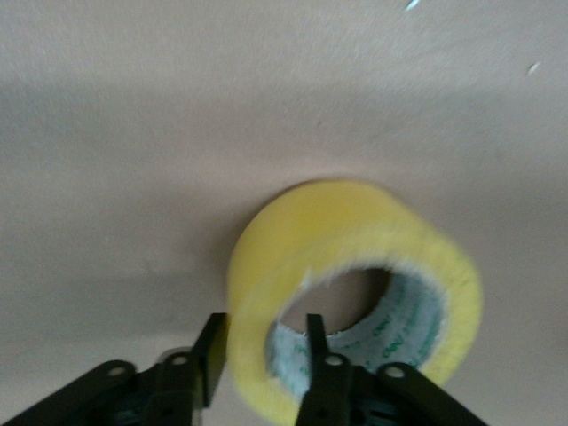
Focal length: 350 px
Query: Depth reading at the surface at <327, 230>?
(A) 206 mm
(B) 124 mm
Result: B
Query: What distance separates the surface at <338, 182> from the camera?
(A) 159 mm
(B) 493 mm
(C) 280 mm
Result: A
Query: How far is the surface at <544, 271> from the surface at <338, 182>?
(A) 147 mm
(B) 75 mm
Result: A
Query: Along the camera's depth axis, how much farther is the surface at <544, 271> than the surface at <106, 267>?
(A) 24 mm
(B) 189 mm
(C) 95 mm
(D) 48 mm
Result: D
